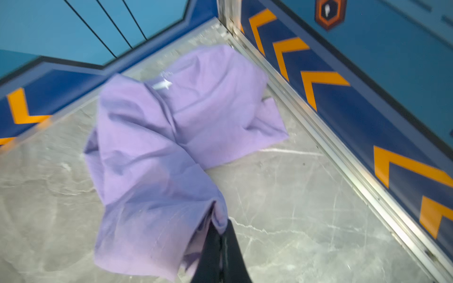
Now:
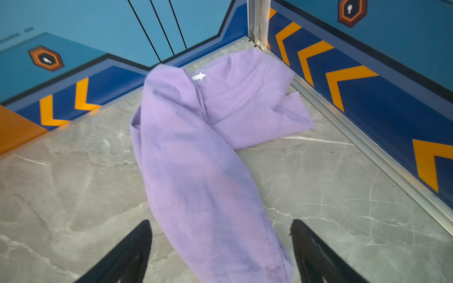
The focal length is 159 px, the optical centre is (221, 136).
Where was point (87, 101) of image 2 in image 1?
[30, 113]
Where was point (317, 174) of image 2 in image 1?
[289, 188]
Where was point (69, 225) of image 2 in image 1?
[42, 266]
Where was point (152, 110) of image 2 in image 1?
[112, 139]
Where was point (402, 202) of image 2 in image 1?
[359, 209]
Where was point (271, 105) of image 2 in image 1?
[244, 123]
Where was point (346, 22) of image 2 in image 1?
[322, 24]
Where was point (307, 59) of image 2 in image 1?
[283, 53]
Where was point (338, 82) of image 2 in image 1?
[313, 83]
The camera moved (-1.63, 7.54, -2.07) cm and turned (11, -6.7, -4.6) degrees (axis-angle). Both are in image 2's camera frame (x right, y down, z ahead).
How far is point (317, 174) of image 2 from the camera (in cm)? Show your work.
In image 1: (289, 188)
Lens distortion: small
Corrected for the turn = (289, 188) rotated by (-11, 6.7, 4.6) degrees = (314, 236)
Shift in y = 236 - 174 = 62 px
Pixels from centre = 236 - 136 = 100 px
Depth = (focal length × move down - pixels from centre × move ahead) / shift = (159 × 7.54 - 100 × (-2.07)) / 62 = (1198.86 - (-207)) / 62 = 1405.86 / 62 = 22.7 cm
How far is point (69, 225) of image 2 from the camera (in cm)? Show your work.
In image 1: (42, 266)
Lens distortion: small, but non-square pixels can throw off triangulation
Depth by eye ≈ 25.7 cm
